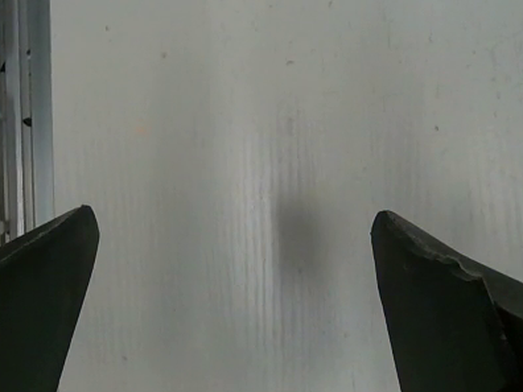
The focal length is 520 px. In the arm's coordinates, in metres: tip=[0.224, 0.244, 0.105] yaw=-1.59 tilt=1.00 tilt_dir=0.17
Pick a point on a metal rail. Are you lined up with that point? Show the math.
Metal rail: pixel (17, 40)
Where the gripper would land if it went straight down: (296, 218)
Gap right in the picture ≈ -0.162 m
Gap up in the picture ≈ 0.099 m
Picture right, in the arm's axes = (cos(yaw), sin(yaw)) = (cos(-1.59), sin(-1.59)) = (-0.019, -1.000)
Picture up, in the arm's axes = (-sin(yaw), cos(yaw)) = (1.000, -0.019)
Move = gap right × picture right + gap up × picture up = -0.162 × (-0.019, -1.000) + 0.099 × (1.000, -0.019) = (0.102, 0.160) m
New position = tip + move = (0.224, 0.244) + (0.102, 0.160) = (0.326, 0.404) m
Distance to move = √(0.102² + 0.160²) = 0.190 m
Lined up (within 0.02 m)? 0.190 ≥ 0.02, so no
